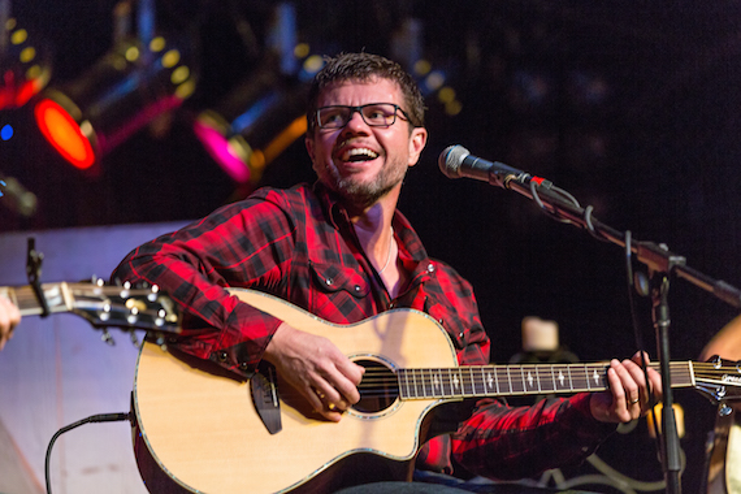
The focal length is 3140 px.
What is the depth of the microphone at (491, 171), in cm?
495.3
